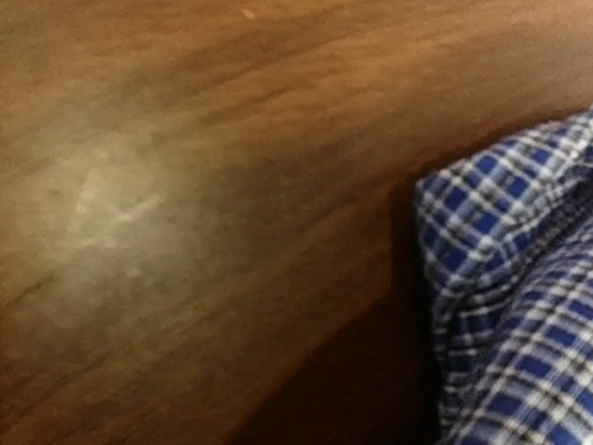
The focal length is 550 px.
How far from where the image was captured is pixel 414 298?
0.377 feet

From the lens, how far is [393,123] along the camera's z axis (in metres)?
0.12

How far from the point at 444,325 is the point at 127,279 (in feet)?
0.20

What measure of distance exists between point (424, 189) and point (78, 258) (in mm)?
67

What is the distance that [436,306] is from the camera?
0.10m

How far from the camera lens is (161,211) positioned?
8.9cm

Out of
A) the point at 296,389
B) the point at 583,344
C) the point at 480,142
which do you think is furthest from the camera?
the point at 480,142

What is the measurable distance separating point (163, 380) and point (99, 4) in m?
0.06

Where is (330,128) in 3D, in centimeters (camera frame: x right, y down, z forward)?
(0.7, -1.8, 10.7)

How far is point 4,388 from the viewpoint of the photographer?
2.89 inches

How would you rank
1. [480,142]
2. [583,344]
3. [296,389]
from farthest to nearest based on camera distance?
[480,142]
[296,389]
[583,344]

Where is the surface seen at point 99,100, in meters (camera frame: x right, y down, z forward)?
(-0.032, -0.020, 0.085)

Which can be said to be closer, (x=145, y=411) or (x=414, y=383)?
(x=145, y=411)

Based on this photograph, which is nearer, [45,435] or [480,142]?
[45,435]

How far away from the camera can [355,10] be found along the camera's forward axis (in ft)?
0.37

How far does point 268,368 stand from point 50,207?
47 mm

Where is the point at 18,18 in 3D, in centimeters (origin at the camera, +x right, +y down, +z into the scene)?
(-4.5, -3.3, 7.8)

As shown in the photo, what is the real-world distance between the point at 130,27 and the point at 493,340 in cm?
8.0

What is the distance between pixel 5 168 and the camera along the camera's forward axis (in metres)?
0.08

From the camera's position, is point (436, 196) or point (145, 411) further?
point (436, 196)

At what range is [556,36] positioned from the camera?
0.499ft

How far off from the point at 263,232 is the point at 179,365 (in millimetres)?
27

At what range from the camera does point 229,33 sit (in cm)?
9.7
